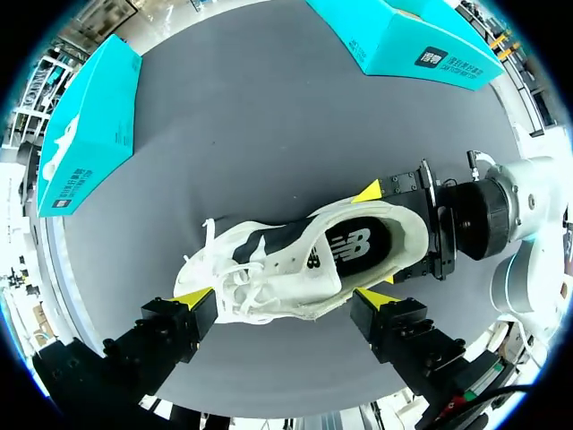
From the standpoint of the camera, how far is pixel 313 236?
0.143 m

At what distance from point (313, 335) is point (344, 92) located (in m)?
0.359

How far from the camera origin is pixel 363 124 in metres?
0.221

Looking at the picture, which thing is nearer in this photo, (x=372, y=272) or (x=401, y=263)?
(x=401, y=263)

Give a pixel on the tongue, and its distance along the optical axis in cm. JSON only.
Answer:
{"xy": [323, 272], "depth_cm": 13.7}

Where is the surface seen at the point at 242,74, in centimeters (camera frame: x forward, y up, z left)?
(22.5, 22.4, 6.6)

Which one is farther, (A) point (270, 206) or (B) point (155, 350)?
(A) point (270, 206)

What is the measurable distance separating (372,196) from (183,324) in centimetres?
19.3

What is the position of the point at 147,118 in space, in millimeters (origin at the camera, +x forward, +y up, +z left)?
(237, 182, 249)

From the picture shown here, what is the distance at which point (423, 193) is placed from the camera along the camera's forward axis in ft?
0.720

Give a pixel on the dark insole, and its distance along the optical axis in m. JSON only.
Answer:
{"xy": [354, 243], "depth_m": 0.196}

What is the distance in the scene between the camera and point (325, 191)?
23.0cm

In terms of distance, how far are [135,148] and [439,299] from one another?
1.979 feet

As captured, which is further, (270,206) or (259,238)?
(270,206)

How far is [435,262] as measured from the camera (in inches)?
5.96

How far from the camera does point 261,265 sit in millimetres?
154

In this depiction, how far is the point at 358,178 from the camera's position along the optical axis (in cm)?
22.6

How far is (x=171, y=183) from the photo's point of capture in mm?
241

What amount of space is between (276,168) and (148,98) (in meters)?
0.305
